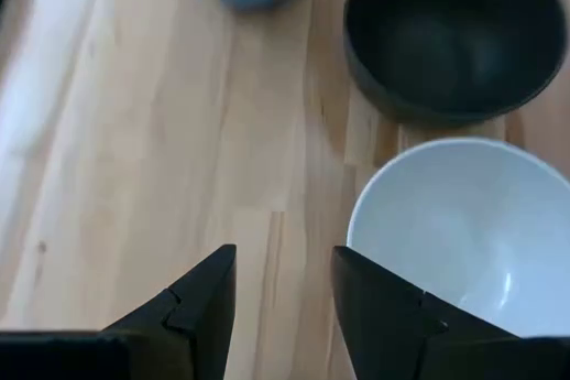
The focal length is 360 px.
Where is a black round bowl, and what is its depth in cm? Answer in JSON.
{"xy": [455, 60], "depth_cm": 30.3}
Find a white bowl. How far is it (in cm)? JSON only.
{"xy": [473, 220], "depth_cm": 26.7}
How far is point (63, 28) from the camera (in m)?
0.357
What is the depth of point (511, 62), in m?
0.279
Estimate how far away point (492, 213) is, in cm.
25.7
